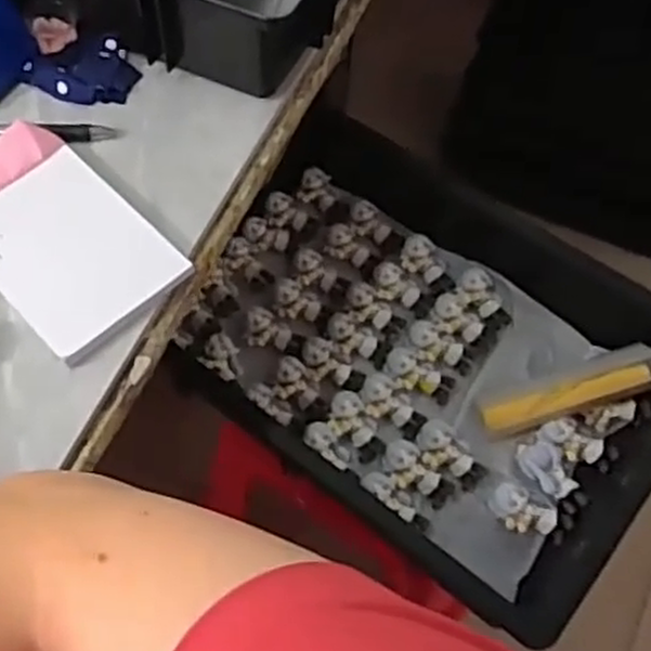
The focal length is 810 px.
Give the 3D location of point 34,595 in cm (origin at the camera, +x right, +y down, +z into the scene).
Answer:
(-9.1, 8.5, 24.5)

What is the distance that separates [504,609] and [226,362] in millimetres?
295

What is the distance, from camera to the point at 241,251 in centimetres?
77.3

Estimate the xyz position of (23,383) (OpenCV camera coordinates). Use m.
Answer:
(-0.170, 0.033, 0.438)

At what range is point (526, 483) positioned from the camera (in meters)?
0.689

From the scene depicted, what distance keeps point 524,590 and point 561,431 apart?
0.141 meters

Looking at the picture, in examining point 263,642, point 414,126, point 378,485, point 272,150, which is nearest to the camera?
point 263,642

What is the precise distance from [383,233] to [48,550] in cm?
58.6

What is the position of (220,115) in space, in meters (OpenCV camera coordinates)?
(-0.072, -0.142, 0.546)

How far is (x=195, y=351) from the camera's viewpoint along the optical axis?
71.6 cm

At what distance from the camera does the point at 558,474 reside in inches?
27.04

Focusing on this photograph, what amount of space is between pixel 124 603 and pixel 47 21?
439 mm

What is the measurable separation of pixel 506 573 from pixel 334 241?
0.331m

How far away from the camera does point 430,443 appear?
2.282 ft

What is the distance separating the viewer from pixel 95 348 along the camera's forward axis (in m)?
0.449

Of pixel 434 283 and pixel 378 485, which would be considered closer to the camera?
pixel 378 485

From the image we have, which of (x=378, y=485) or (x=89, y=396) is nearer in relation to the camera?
(x=89, y=396)

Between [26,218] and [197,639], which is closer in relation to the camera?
[197,639]

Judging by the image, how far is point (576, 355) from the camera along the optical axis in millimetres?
741

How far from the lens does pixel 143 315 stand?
0.462 meters

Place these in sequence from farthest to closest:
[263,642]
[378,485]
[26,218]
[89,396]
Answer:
[378,485], [26,218], [89,396], [263,642]

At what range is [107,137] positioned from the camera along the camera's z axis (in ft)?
1.719

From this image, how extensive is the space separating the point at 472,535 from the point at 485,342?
0.175 m
